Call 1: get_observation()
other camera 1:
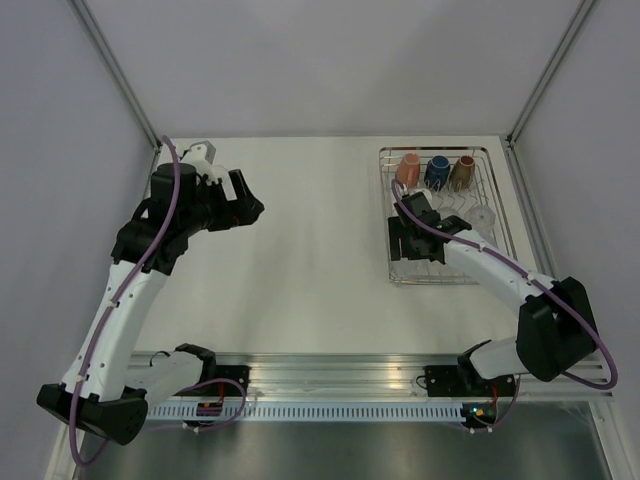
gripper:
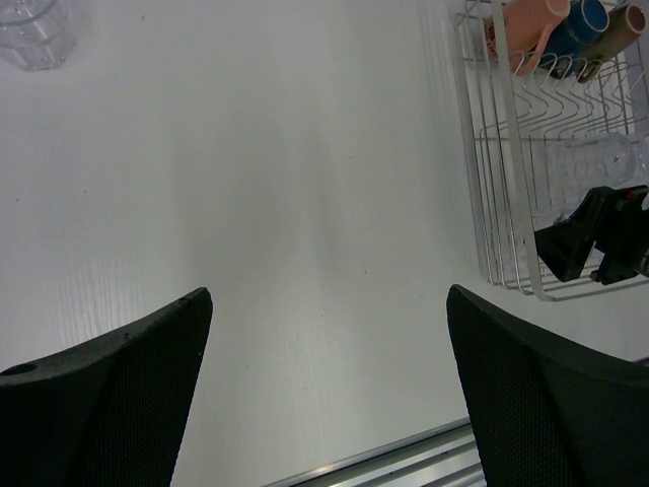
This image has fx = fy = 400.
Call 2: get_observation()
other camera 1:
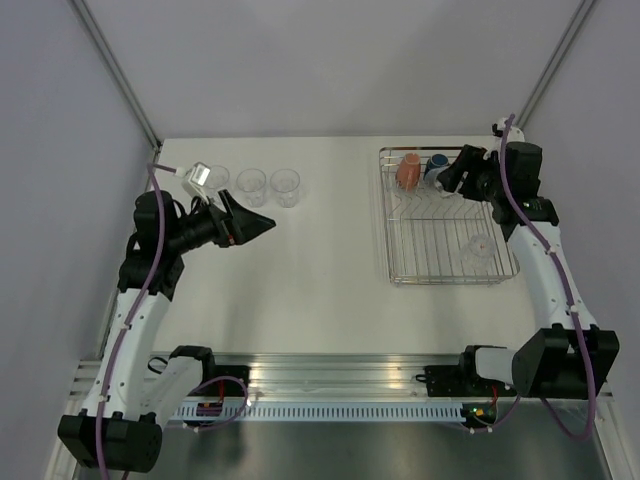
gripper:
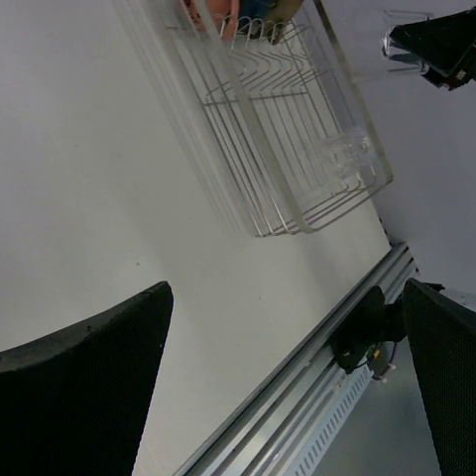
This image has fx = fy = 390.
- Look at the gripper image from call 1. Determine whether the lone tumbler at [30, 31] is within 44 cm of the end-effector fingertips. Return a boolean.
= True
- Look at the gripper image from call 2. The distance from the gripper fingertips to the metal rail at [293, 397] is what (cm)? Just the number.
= 43.5
